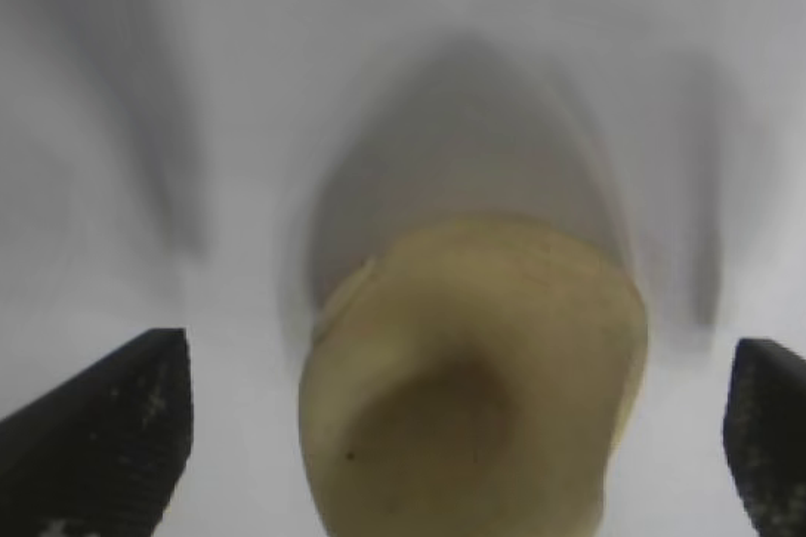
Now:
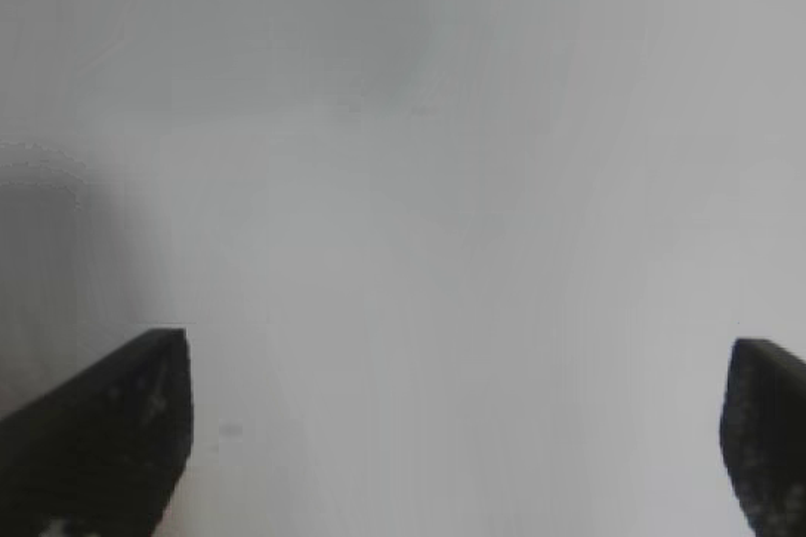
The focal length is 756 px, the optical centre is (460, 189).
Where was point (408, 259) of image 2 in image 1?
out of view
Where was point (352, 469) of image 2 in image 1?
[97, 183]
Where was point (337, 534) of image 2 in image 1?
[91, 312]
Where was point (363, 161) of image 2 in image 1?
out of view
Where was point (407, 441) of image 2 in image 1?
[207, 120]
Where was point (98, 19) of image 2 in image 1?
out of view
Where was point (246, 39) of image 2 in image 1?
out of view
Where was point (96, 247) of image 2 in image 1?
out of view
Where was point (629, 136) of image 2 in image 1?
out of view
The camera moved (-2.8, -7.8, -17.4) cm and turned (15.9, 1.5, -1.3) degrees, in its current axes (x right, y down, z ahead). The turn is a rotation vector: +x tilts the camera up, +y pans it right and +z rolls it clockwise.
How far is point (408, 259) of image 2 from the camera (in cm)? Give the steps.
In image 1: out of view, so can't triangulate
Depth by eye: about 30.4 cm
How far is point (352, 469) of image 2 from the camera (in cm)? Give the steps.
In image 1: (97, 183)
Lens distortion: small
Without the rotation = (97, 183) rotated by (-15.9, -1.5, 1.3) degrees = (56, 390)
Disparity in x = 56 - 352 = -296 px
Pixels from centre = 56 - 460 = -404 px
Depth = (focal length * move right - pixels from centre * move ahead) / disparity = (756 * (-2.8) - (-404) * (-17.4)) / (-296) = (-2116.8 - 7029.6) / (-296) = -9146.4 / (-296) = 30.9 cm
